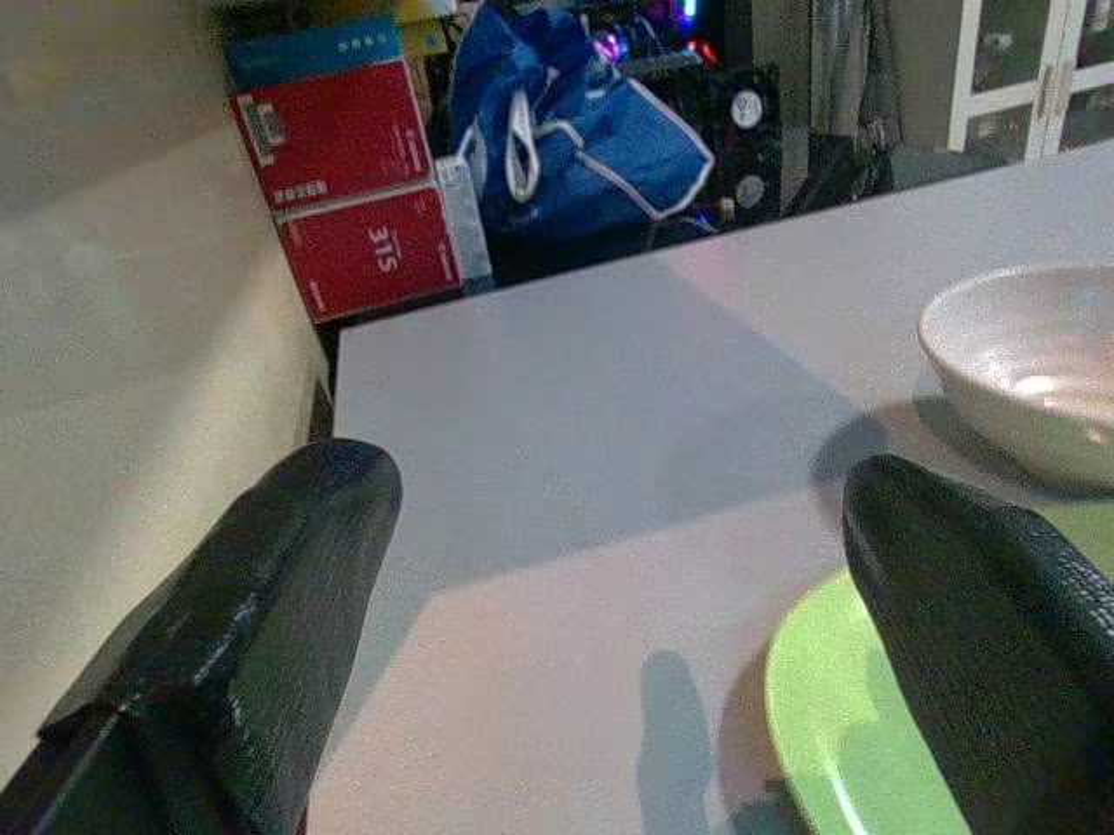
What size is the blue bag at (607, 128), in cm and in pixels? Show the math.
Real span ≈ 27.0 cm
Endpoints: (454, 115), (697, 136)
Apparent span = √((697 - 454)² + (136 - 115)²) = 244 px
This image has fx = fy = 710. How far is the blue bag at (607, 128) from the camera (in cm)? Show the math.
Distance from the camera = focal length × real span / apparent span = 710 × 27.0 / 244 = 78.6 cm
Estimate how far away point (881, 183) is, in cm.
84.1
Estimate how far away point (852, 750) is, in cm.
21.2
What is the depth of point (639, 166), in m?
0.770
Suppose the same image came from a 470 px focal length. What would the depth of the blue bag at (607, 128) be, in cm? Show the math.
Distance from the camera = focal length × real span / apparent span = 470 × 27.0 / 244 = 52.0 cm
